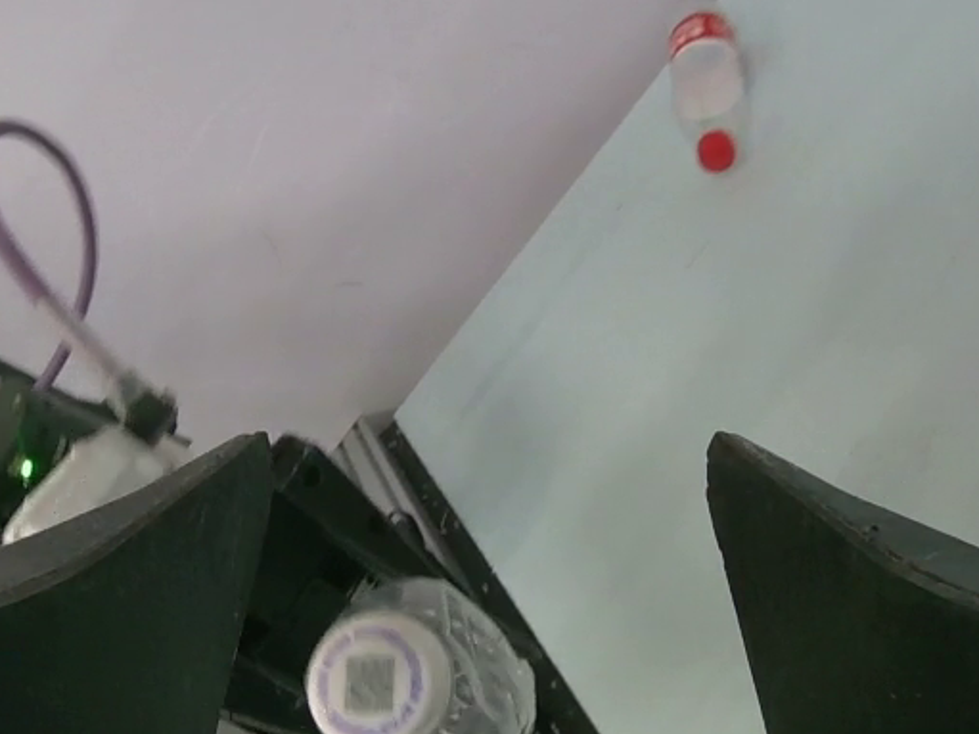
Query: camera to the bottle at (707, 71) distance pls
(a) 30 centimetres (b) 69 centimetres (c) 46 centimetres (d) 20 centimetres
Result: b
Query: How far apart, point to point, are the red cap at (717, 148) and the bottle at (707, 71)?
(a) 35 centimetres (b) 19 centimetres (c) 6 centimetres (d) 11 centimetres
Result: d
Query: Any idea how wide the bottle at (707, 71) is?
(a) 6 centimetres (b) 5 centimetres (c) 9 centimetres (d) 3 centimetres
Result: a
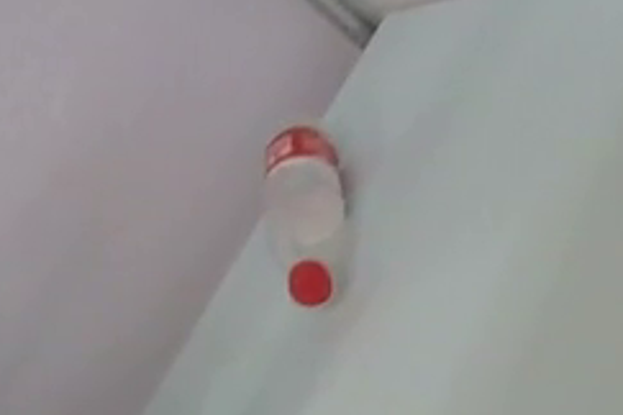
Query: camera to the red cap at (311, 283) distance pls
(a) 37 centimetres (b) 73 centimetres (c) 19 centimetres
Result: b
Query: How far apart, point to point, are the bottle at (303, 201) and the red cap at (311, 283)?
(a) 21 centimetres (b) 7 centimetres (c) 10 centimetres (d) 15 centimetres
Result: c
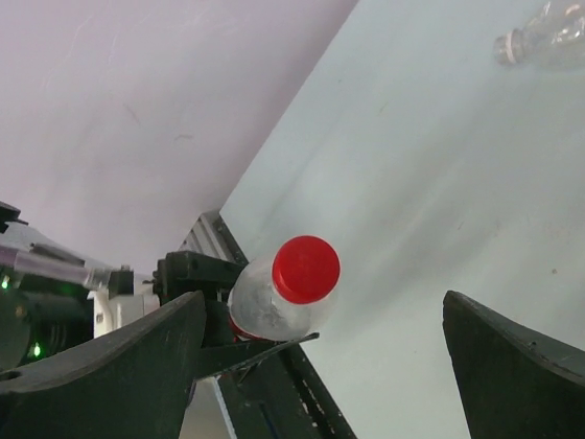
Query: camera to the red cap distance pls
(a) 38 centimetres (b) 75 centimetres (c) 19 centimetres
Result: c
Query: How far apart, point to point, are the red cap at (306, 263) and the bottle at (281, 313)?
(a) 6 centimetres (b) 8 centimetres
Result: b
